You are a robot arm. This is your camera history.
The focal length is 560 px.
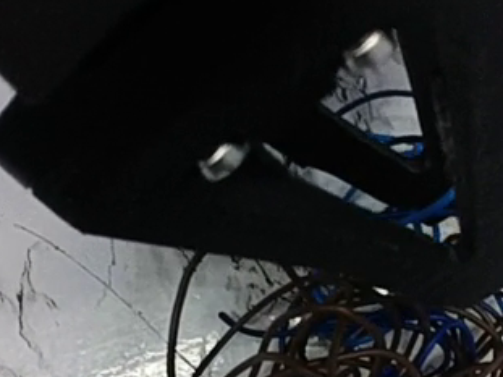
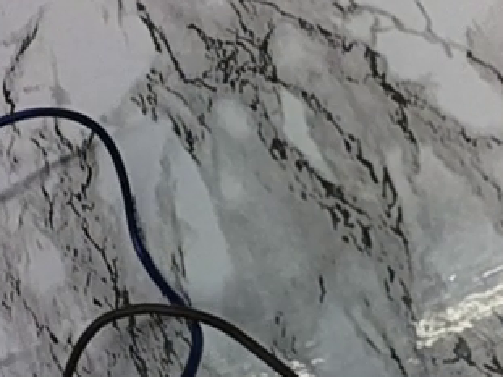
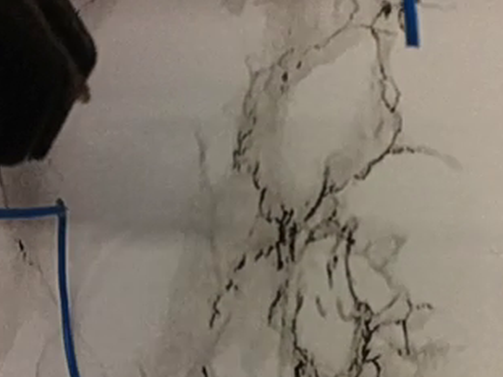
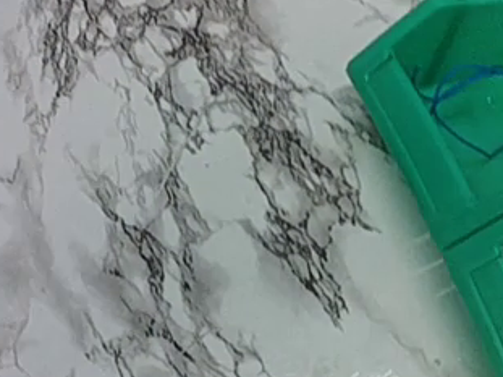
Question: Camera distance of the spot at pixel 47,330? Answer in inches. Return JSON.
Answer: {"estimate_in": 10.1}

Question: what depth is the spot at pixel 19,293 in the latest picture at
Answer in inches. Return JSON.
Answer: {"estimate_in": 10.4}

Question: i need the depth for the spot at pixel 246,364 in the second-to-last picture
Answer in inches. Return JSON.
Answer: {"estimate_in": 4.9}

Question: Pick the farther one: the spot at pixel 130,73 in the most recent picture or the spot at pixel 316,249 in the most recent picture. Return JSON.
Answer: {"estimate": "spot at pixel 130,73 in the most recent picture"}

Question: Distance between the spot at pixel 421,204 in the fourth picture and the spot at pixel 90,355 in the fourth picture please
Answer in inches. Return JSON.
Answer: {"estimate_in": 7.1}

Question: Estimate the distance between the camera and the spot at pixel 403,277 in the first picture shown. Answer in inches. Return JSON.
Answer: {"estimate_in": 3.6}

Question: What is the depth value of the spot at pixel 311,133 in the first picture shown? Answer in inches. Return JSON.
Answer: {"estimate_in": 4.5}

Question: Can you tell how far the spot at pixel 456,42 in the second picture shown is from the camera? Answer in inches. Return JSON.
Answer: {"estimate_in": 4.5}

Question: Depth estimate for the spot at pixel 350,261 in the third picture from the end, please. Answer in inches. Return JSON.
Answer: {"estimate_in": 4.1}

